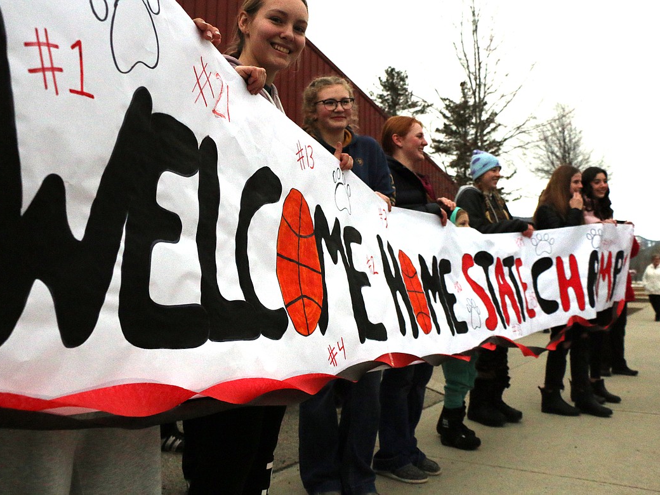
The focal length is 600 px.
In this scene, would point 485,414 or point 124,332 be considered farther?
point 485,414

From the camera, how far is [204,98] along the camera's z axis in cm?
166

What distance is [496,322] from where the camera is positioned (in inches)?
146

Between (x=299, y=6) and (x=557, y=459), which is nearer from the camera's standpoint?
(x=299, y=6)

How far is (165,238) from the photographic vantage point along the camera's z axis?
1434 mm

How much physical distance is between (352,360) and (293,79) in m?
4.95

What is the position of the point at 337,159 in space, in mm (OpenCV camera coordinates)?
(30, -370, 2520)

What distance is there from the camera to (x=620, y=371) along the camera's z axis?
21.1 ft

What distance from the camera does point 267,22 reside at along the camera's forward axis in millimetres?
2033

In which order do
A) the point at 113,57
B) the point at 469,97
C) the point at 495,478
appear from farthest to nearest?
the point at 469,97 → the point at 495,478 → the point at 113,57

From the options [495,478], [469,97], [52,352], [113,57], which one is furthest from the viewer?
[469,97]

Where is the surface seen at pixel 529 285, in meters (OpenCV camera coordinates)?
(1.40, 0.27, 4.23)

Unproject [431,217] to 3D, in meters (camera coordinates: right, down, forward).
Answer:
(0.58, -0.17, 3.41)

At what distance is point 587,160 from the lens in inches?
1168

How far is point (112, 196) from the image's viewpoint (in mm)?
1291

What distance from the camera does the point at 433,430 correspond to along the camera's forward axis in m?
4.19

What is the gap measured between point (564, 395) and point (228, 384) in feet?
15.2

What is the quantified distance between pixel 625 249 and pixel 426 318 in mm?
3183

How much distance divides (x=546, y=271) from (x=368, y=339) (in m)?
2.47

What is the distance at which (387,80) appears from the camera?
117 ft

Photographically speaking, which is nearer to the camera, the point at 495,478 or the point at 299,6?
the point at 299,6

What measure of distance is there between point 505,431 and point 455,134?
2196 cm

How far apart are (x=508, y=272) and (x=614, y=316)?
156 cm
